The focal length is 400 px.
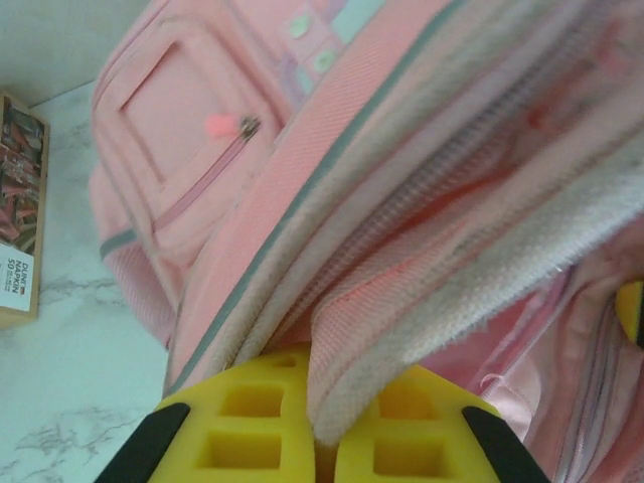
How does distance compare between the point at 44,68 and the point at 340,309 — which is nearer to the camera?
the point at 340,309

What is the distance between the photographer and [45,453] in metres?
0.296

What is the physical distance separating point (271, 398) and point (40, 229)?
38.3 centimetres

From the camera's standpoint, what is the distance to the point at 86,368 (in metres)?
0.314

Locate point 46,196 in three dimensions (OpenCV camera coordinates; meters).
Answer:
(-0.264, -0.042, 0.376)

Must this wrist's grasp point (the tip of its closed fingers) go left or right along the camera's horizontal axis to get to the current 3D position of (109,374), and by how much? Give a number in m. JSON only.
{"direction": "left", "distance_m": 0.168}

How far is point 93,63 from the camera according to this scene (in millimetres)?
402

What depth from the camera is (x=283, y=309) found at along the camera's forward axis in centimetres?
7.5

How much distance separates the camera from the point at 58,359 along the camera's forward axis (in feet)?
1.048

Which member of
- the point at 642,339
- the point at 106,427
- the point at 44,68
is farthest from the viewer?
the point at 44,68

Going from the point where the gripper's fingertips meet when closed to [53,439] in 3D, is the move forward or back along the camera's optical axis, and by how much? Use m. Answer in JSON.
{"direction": "forward", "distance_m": 0.204}

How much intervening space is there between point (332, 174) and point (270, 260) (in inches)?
0.77

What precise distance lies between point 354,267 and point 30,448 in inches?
14.06

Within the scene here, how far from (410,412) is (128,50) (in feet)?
0.801

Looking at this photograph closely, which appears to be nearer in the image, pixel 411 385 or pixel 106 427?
pixel 411 385

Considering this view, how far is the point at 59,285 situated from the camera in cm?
34.2

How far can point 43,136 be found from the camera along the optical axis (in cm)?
39.1

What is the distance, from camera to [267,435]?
5.8 cm

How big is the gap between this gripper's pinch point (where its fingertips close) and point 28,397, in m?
0.334

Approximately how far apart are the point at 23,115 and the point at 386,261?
17.41 inches

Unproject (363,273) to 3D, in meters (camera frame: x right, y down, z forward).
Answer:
(0.008, 0.006, 0.070)

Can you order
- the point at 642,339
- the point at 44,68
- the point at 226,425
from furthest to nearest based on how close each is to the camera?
the point at 44,68
the point at 642,339
the point at 226,425

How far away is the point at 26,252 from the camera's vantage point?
1.107 ft

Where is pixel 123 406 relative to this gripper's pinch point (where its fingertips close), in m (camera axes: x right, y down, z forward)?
(-0.152, 0.098, 0.204)

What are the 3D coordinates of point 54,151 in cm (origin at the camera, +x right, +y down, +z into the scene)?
(-26.8, -8.9, 39.4)

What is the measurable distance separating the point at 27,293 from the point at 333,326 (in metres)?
0.362

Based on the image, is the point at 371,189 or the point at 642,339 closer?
the point at 371,189
